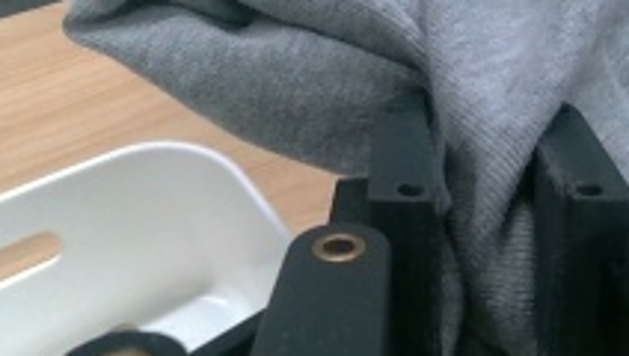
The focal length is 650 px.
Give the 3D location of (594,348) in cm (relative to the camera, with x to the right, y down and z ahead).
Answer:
(3.5, 2.1, 7.8)

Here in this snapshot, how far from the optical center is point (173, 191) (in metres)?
0.260

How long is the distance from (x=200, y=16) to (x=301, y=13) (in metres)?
0.022

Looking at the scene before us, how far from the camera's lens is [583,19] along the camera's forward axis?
0.307ft

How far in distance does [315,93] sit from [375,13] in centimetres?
1.9

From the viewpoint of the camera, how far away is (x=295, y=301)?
0.064 m

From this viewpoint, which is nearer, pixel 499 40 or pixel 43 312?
pixel 499 40

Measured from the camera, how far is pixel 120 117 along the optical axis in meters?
0.386

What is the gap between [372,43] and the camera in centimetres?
10.6

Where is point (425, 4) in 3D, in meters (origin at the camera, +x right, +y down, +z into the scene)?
(0.018, -0.029, 0.104)

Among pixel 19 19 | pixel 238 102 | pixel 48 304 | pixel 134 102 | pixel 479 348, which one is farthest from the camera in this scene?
pixel 19 19

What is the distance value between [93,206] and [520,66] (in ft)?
0.646

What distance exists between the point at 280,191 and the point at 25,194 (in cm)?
13.9

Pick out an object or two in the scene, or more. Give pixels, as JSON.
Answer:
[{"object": "white plastic bin", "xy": [1, 256]}]

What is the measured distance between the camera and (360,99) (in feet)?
0.370

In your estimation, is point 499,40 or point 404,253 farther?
point 499,40

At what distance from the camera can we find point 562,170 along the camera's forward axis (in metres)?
0.079

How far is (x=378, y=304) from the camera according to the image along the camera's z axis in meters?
0.062
